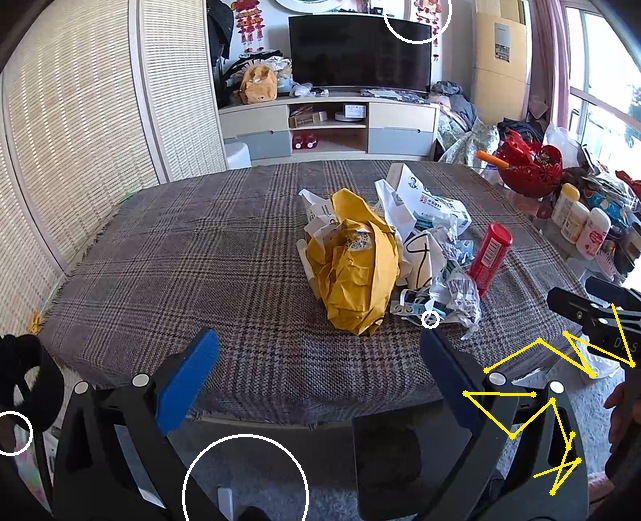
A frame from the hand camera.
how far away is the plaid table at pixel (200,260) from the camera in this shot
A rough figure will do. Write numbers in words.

three hundred twenty-nine millimetres

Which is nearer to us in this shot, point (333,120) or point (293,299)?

point (293,299)

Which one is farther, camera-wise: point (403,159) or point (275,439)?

point (403,159)

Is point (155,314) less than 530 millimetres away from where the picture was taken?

yes

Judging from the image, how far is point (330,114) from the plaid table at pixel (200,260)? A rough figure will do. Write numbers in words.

one thousand five hundred fifty-six millimetres

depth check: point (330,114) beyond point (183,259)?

yes

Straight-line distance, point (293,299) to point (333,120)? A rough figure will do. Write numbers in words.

one thousand five hundred ninety millimetres

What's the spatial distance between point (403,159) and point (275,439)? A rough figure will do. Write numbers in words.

one thousand six hundred eighty-four millimetres

